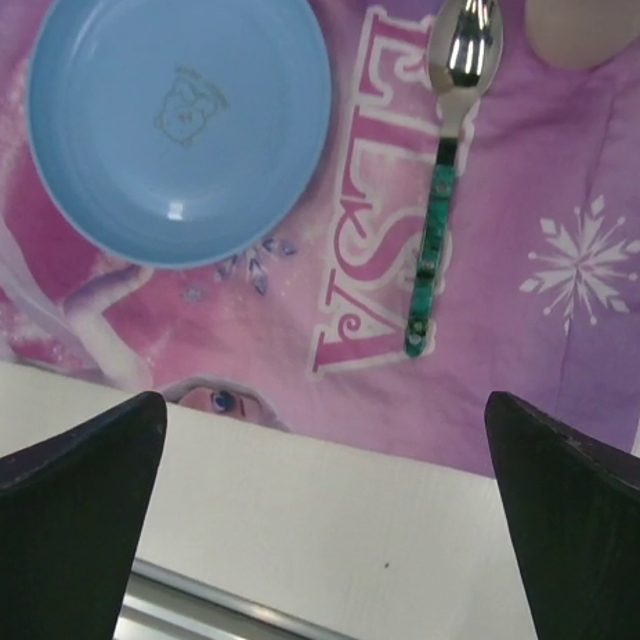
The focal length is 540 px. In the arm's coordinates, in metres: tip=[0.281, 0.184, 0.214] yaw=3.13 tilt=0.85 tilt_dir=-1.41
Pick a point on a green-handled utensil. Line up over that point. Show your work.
Green-handled utensil: at (465, 49)
Where the gripper would land: (385, 349)
Error right in the picture: about 0.045 m
Error up in the picture: about 0.171 m
Picture right, in the arm's axes = (cos(yaw), sin(yaw)) = (cos(3.13), sin(3.13)) = (-1.000, 0.012)
Picture up, in the arm's axes = (-sin(yaw), cos(yaw)) = (-0.012, -1.000)
Move = error right * picture right + error up * picture up = 0.045 * (-1.000, 0.012) + 0.171 * (-0.012, -1.000) = (-0.047, -0.170) m
New position = tip + move = (0.281, 0.184) + (-0.047, -0.170) = (0.234, 0.014) m
Distance to move = sqrt((-0.047)^2 + (-0.170)^2) = 0.176 m
Lined up before moving (within 0.02 m)? 0.176 >= 0.02, so no
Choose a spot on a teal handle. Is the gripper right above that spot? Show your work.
Teal handle: at (445, 173)
Where the gripper would land: (385, 349)
Error right in the picture: about 0.035 m
Error up in the picture: about 0.105 m
Picture right, in the arm's axes = (cos(yaw), sin(yaw)) = (cos(3.13), sin(3.13)) = (-1.000, 0.012)
Picture up, in the arm's axes = (-sin(yaw), cos(yaw)) = (-0.012, -1.000)
Move = error right * picture right + error up * picture up = 0.035 * (-1.000, 0.012) + 0.105 * (-0.012, -1.000) = (-0.036, -0.105) m
New position = tip + move = (0.281, 0.184) + (-0.036, -0.105) = (0.245, 0.079) m
Distance to move = sqrt((-0.036)^2 + (-0.105)^2) = 0.111 m
Lined up (within 0.02 m)? 0.111 >= 0.02, so no
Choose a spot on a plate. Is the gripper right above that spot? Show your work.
Plate: at (179, 107)
Where the gripper would land: (385, 349)
Error right in the picture: about -0.133 m
Error up in the picture: about 0.153 m
Picture right, in the arm's axes = (cos(yaw), sin(yaw)) = (cos(3.13), sin(3.13)) = (-1.000, 0.012)
Picture up, in the arm's axes = (-sin(yaw), cos(yaw)) = (-0.012, -1.000)
Move = error right * picture right + error up * picture up = -0.133 * (-1.000, 0.012) + 0.153 * (-0.012, -1.000) = (0.131, -0.155) m
New position = tip + move = (0.281, 0.184) + (0.131, -0.155) = (0.412, 0.029) m
Distance to move = sqrt(0.131^2 + (-0.155)^2) = 0.203 m
Lined up (within 0.02 m)? 0.203 >= 0.02, so no
